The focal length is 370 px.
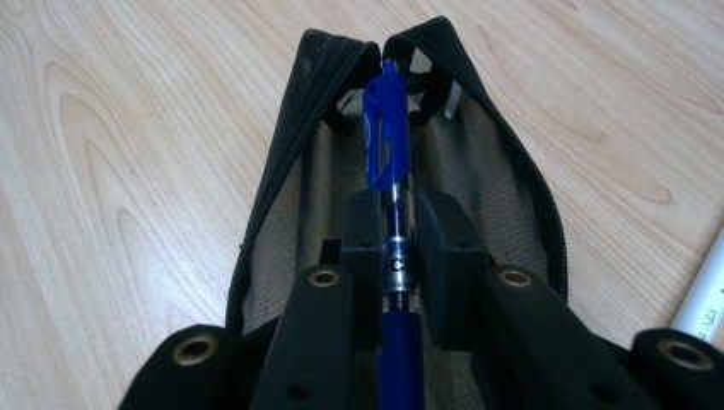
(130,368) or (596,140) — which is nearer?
(130,368)

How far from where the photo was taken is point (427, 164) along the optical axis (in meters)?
0.19

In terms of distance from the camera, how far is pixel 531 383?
51 millimetres

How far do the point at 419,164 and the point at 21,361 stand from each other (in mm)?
201

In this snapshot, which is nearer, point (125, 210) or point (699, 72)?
point (125, 210)

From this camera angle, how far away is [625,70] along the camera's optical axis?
209 millimetres

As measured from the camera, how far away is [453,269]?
7.5 cm

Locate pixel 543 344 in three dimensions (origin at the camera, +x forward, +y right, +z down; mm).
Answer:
(54, 27, 21)

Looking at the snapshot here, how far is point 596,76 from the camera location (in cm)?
20.8

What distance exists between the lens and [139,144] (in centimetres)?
20.1

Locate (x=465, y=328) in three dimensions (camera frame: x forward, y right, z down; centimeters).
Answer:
(7.7, 2.2, 2.6)

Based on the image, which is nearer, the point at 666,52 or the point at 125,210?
the point at 125,210

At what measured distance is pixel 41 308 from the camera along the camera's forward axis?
0.557 feet

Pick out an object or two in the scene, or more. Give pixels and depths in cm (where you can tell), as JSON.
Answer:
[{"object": "blue pen", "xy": [388, 146], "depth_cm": 12.1}, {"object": "black zip pencil case", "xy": [282, 197]}]

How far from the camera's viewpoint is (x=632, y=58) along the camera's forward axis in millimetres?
212

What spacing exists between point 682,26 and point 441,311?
0.849 ft

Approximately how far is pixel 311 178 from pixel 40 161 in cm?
15.0

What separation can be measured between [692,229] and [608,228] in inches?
1.53
